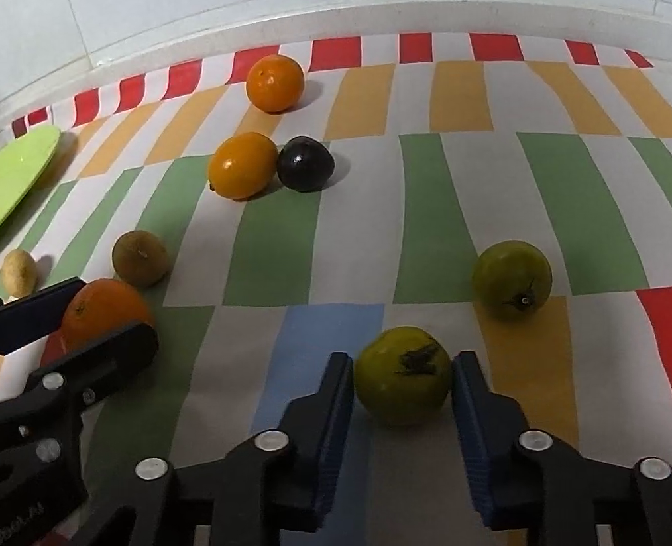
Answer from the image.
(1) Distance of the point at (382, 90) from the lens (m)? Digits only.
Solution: 0.262
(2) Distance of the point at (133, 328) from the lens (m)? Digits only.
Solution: 0.131
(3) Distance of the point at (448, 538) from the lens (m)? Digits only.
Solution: 0.096
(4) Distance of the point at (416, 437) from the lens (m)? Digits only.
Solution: 0.118
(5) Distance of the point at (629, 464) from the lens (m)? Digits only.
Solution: 0.093
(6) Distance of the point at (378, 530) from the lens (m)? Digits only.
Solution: 0.102
